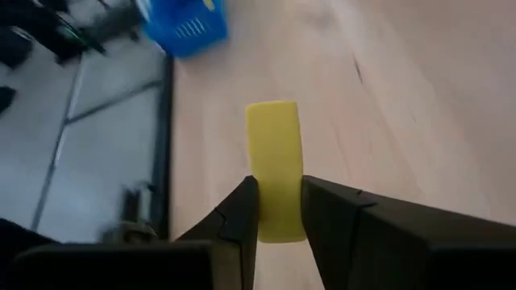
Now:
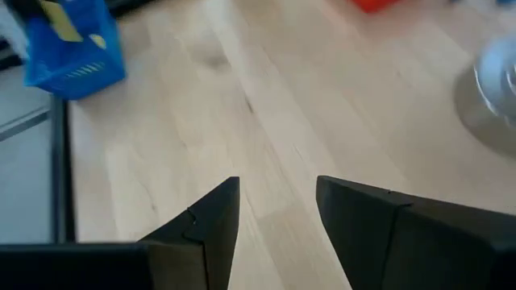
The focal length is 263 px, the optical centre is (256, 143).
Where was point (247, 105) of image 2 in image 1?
[355, 69]
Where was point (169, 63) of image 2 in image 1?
[272, 24]
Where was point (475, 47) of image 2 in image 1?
out of view
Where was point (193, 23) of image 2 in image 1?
out of view
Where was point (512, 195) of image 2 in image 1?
out of view
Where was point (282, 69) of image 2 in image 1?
[404, 31]
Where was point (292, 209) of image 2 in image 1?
[402, 190]
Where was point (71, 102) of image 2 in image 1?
[176, 61]
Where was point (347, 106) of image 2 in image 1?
[495, 76]
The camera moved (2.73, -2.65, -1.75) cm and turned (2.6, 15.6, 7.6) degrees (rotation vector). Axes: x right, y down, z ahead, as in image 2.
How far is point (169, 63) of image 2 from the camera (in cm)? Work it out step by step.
In image 1: (272, 24)
Lens distortion: small
Corrected for the turn = (272, 24) rotated by (-2.6, -15.6, -7.6) degrees = (185, 39)
Disparity in y = 39 - 63 = -24 px
Pixels from centre = 39 - 143 = -104 px
Depth = (focal length * move down - pixels from centre * move ahead) / disparity = (263 * (-2.65) - (-104) * (-1.75)) / (-24) = (-696.95 - 182) / (-24) = -878.95 / (-24) = 36.6 cm
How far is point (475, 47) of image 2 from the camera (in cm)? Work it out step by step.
In image 1: out of view, so can't triangulate
Estimated depth: about 28.4 cm
